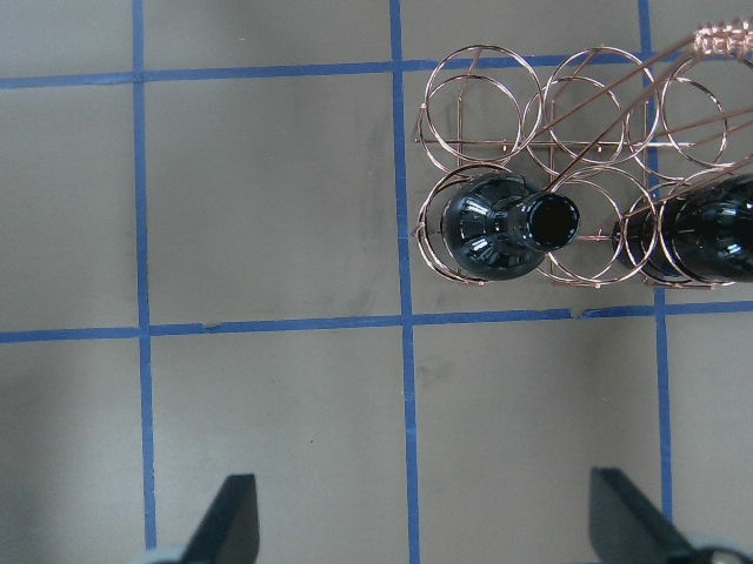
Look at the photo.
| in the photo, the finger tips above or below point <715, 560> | above |
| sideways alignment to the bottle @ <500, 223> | right by 2 inches |
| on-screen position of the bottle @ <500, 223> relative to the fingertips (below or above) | above |
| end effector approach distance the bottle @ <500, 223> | 6 inches |
